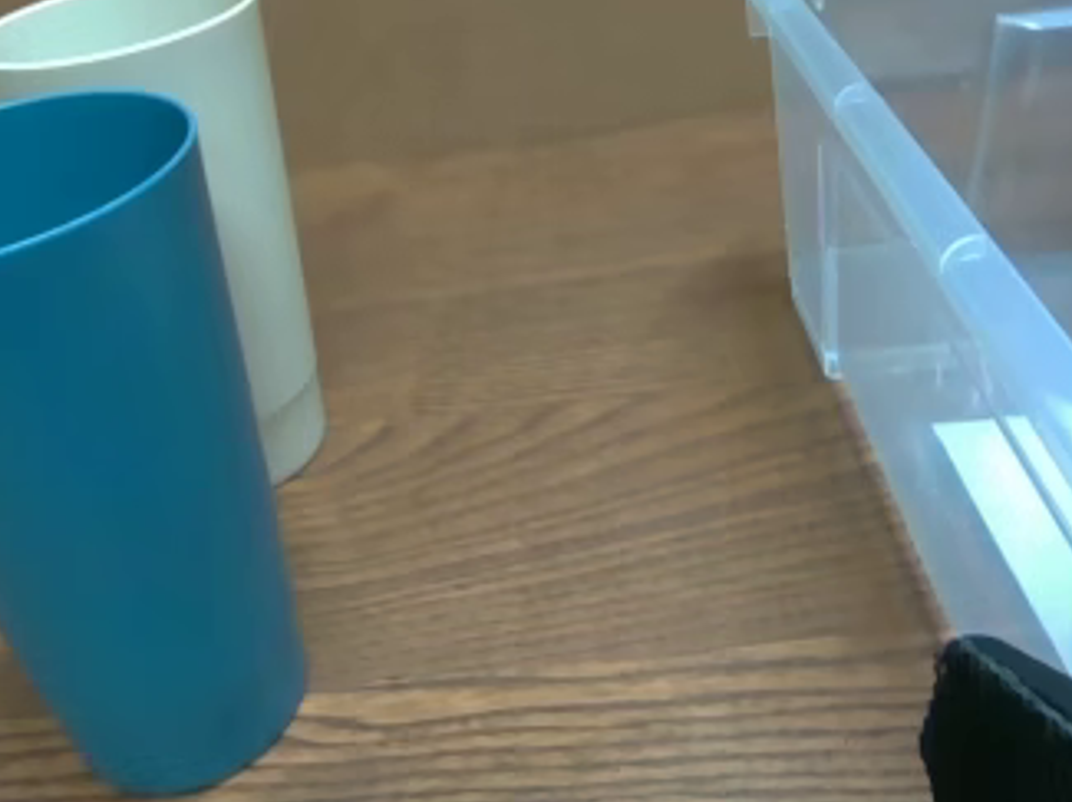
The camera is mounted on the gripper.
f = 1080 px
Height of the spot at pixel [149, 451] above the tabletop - 111 millimeters
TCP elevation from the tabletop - 166 millimeters
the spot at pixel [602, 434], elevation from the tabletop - 0 millimeters
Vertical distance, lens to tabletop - 242 millimeters
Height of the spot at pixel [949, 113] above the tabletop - 69 millimeters
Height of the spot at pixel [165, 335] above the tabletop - 134 millimeters
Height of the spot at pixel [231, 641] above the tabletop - 45 millimeters
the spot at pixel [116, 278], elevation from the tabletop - 152 millimeters
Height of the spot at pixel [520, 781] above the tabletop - 0 millimeters
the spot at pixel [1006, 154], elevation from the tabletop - 49 millimeters
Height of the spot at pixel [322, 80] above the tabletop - 51 millimeters
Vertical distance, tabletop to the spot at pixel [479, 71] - 42 millimeters
